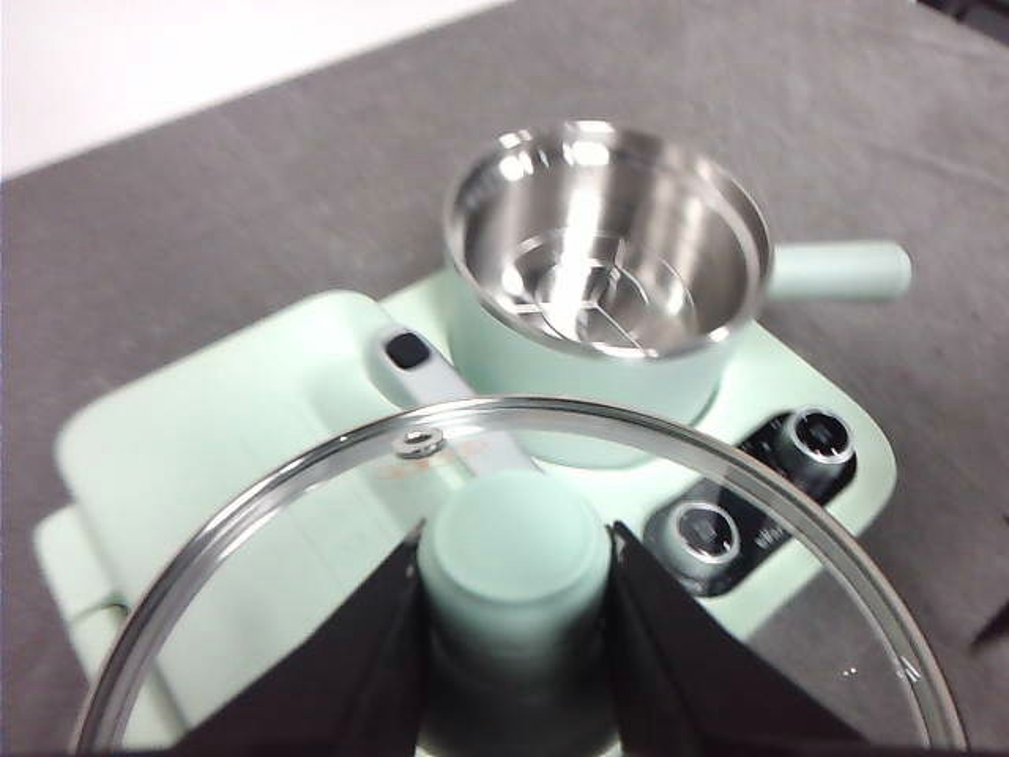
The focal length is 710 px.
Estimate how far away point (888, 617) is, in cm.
14.9
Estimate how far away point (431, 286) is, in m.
0.42
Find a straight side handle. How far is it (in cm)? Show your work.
Position in the image: (834, 272)
Opposite edges: (839, 242), (840, 300)
Span in the image = sqrt((840 - 839)^2 + (300 - 242)^2) = 58 px
Real span ≈ 3.1 cm
Depth = focal length * real span / span in the image = 710 * 3.1 / 58 = 37.9 cm
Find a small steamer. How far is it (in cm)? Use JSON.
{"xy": [609, 262], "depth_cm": 40.6}
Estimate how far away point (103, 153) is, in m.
0.57
